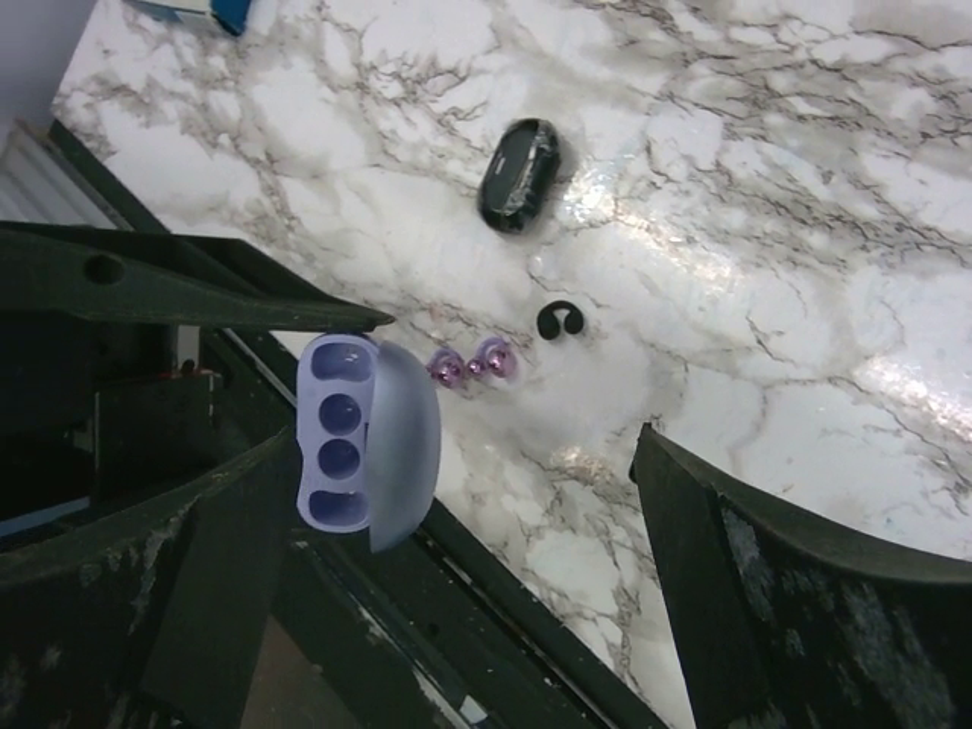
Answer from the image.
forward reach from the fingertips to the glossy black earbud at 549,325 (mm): 156
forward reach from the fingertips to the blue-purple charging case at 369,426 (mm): 17
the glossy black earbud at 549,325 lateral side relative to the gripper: right
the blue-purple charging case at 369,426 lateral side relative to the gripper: left
